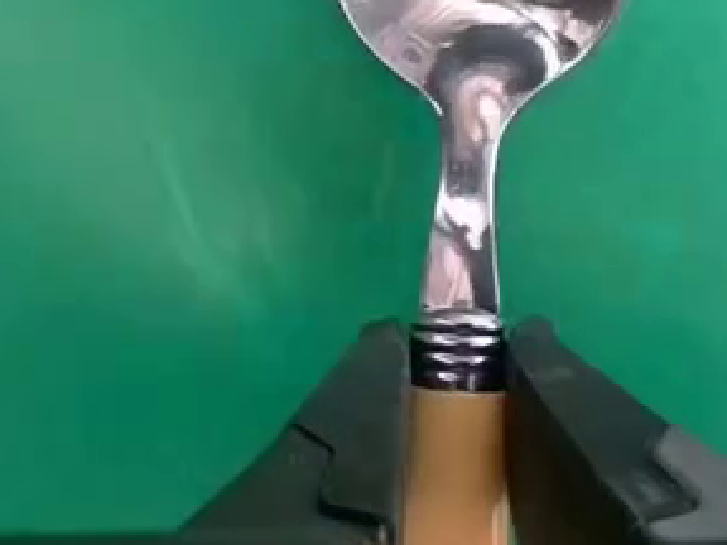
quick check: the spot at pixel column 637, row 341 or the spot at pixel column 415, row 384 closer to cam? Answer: The spot at pixel column 415, row 384.
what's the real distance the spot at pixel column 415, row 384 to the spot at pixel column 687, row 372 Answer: Around 4.8 cm.
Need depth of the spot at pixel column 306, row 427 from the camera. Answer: Around 7.5 cm.
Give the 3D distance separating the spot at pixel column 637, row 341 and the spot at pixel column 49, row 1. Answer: Around 10.1 cm.
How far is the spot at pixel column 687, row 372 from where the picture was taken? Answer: Around 12.1 cm.
